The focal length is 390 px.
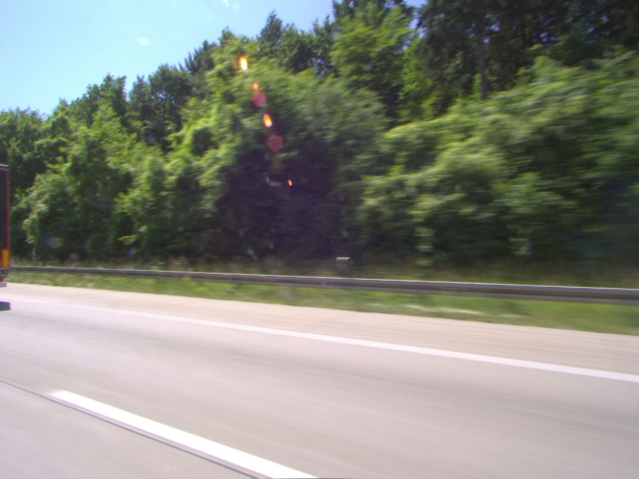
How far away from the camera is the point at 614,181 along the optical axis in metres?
11.4

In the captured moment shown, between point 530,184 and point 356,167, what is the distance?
239 inches

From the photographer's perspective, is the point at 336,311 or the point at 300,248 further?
the point at 300,248

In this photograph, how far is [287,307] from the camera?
10743mm

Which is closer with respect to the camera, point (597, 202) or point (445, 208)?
point (597, 202)

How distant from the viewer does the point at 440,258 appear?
12.6 meters

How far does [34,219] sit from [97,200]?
180 inches

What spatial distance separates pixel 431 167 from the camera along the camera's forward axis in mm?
15358

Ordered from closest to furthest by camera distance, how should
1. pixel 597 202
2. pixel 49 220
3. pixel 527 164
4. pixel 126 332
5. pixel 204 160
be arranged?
pixel 126 332 → pixel 597 202 → pixel 527 164 → pixel 204 160 → pixel 49 220

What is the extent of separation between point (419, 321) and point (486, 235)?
17.9ft

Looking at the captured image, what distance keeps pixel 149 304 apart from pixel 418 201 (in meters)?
9.18

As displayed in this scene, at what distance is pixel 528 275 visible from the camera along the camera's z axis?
1153 cm

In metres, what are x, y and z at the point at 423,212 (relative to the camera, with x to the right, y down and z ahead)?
(3.52, -0.89, 13.31)

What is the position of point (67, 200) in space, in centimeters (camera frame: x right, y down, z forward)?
(-1615, -236, 2477)

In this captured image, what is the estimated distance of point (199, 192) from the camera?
18855 mm

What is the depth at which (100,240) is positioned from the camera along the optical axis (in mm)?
22671

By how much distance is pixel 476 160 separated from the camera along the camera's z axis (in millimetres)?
13606

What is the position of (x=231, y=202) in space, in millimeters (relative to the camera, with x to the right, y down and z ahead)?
(-3999, -1618, 17703)

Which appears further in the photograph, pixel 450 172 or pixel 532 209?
pixel 450 172

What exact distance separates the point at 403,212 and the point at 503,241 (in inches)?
131

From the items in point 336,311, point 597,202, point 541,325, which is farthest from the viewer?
point 597,202

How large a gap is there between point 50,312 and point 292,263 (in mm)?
8563

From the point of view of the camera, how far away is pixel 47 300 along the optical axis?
1207 centimetres
